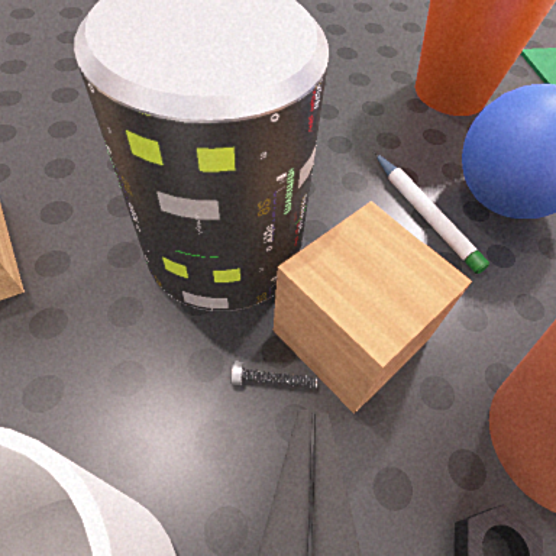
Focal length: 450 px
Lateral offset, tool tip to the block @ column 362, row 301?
The left-right offset of the block @ column 362, row 301 with respect to the end effector is 0.7 inches right.
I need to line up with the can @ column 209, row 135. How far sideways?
Seen from the wrist camera, the can @ column 209, row 135 is offset from the fingertips by 1.1 inches left.
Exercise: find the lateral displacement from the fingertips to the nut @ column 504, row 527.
With respect to the gripper tips, the lateral displacement of the nut @ column 504, row 527 is 2.7 inches right.
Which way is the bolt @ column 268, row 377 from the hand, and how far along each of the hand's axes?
My fingers reach the bolt @ column 268, row 377 once I move 0.7 inches left, 0.5 inches up and 1.1 inches forward.
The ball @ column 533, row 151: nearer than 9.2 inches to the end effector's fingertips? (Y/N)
Y
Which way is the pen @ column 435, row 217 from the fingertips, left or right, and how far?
In the left-right direction, the pen @ column 435, row 217 is displaced from the claw by 2.5 inches right.
